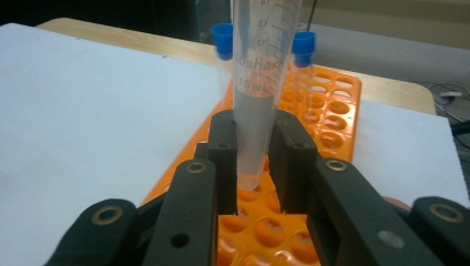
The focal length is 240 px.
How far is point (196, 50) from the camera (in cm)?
45.5
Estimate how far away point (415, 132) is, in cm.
26.5
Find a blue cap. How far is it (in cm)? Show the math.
Pixel: (222, 30)
Opposite edges: (222, 23), (222, 59)
Span in the image = 59 − 23 = 36 px
Actual span ≈ 2.3 cm
Distance from the camera = focal length × actual span ÷ span in the image = 240 × 2.3 ÷ 36 = 15.3 cm
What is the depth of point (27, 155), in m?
0.254
